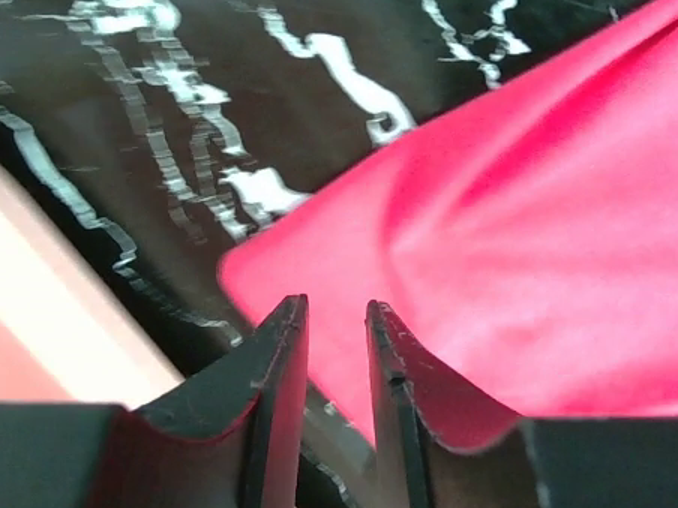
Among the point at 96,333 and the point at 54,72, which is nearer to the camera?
the point at 54,72

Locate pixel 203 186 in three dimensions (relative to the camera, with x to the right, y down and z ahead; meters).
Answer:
(-0.050, -0.025, 0.214)

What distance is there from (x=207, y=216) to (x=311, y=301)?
0.166 feet

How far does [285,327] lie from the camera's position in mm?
118

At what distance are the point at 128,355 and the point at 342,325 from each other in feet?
0.314

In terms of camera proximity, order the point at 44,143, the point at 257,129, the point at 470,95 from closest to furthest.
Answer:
the point at 470,95 < the point at 257,129 < the point at 44,143

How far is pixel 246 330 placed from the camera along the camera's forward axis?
0.247 meters

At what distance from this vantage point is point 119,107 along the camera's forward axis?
0.690 ft

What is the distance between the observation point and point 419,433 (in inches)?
2.67

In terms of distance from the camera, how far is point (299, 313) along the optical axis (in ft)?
0.427

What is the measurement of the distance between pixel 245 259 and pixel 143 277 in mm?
62

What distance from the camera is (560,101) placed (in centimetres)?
14.4

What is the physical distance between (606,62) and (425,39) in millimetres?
45

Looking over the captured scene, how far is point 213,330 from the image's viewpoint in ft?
0.840

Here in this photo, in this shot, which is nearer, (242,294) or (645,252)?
(645,252)

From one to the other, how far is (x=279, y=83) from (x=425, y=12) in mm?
51

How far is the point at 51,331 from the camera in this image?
255 millimetres

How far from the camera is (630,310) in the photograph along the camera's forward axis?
16.8 cm

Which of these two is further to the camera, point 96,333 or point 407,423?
point 96,333

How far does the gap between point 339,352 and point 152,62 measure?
4.88 inches

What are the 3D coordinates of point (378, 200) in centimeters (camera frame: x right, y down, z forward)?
(1.2, -1.7, 18.1)

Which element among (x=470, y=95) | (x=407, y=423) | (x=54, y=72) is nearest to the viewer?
(x=407, y=423)

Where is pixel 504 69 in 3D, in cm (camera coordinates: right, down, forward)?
(4.3, -4.7, 14.8)
